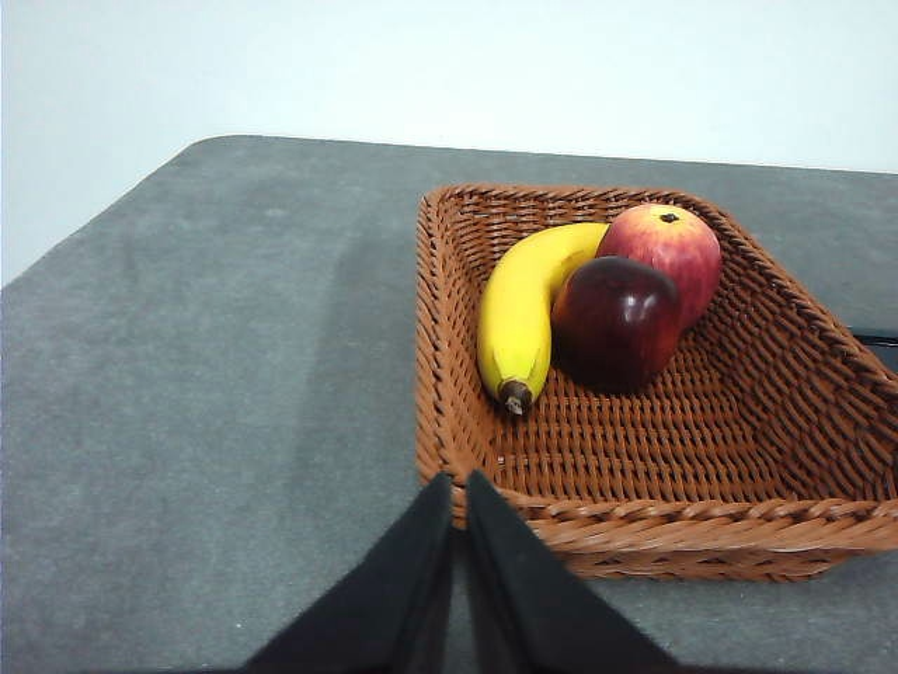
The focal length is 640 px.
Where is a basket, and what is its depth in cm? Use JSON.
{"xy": [660, 525], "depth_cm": 19.4}
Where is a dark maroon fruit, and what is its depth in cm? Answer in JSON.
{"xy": [615, 319], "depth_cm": 29.8}
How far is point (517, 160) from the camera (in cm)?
68.8
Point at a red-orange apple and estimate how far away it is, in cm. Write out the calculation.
Position in the image: (662, 246)
Endpoints: (622, 213), (713, 297)
Apparent size = √((713 - 622)² + (297 - 213)²) = 124 px
Real size ≈ 6.8 cm
Distance from the camera = focal length × real size / apparent size = 640 × 6.8 / 124 = 35.1 cm
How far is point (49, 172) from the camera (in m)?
0.70
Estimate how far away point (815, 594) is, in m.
0.24
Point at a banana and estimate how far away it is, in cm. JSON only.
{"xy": [522, 308], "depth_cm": 31.6}
